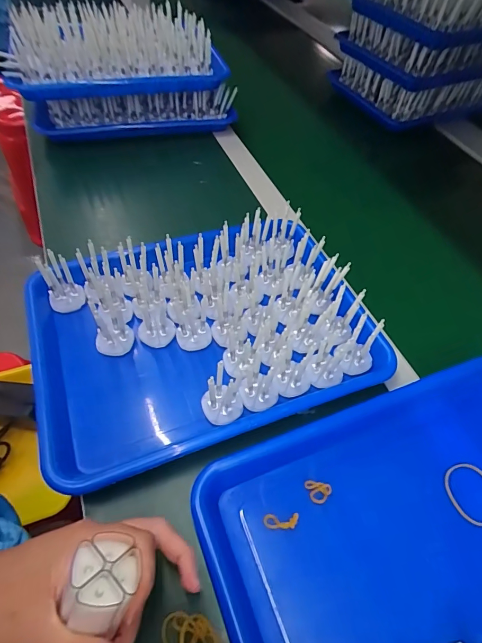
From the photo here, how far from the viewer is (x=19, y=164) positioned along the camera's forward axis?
1.155 m

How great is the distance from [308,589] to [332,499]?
2.63 inches

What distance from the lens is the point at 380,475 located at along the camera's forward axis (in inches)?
12.64

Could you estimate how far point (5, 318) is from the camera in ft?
5.298

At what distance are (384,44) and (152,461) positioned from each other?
2.679 feet

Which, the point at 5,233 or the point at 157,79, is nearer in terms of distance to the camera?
the point at 157,79

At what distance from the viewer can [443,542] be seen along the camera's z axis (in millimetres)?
298

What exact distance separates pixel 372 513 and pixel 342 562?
0.046 meters

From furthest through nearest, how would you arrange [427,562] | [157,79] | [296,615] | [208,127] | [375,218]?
[375,218] → [208,127] → [157,79] → [427,562] → [296,615]

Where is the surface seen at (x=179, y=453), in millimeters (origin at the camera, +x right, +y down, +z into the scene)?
(-50, 107, 302)

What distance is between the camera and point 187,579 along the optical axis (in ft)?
0.767

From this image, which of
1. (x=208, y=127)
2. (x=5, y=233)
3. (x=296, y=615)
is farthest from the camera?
(x=5, y=233)

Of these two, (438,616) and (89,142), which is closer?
(438,616)

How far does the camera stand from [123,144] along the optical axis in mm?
612

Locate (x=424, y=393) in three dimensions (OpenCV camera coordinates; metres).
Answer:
(0.171, 0.067, 0.349)

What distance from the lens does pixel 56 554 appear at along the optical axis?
21.7 centimetres

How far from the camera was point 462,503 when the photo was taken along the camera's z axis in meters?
0.315

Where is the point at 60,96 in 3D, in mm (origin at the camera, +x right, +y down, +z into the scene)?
(-257, -321, 531)

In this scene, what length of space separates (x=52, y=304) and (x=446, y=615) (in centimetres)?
43.7

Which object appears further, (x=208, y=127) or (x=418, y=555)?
(x=208, y=127)

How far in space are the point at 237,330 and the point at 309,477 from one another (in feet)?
0.514

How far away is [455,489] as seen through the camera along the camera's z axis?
320mm

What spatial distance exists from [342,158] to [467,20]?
0.273m
